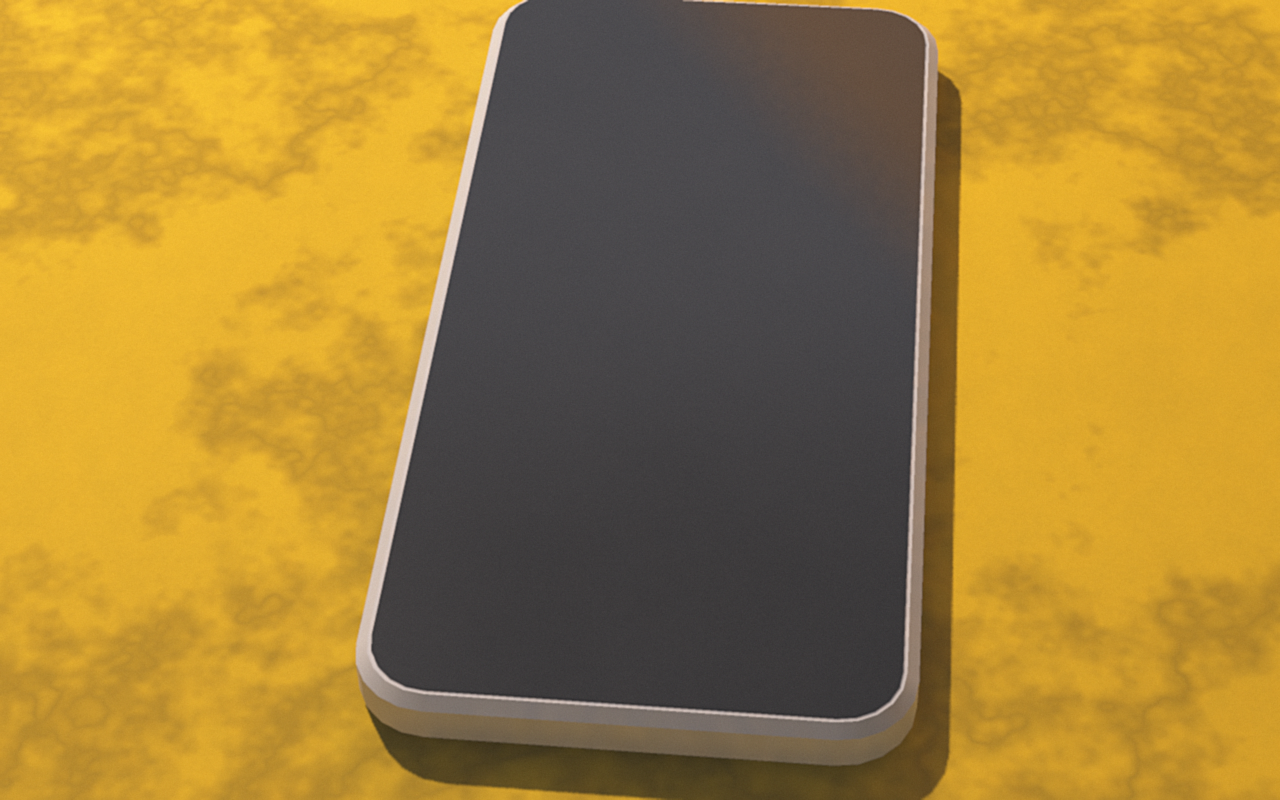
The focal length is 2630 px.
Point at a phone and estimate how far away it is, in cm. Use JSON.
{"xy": [672, 392], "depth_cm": 35.0}
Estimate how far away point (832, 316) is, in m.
0.360
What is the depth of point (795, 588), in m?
0.326
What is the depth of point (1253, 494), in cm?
34.7
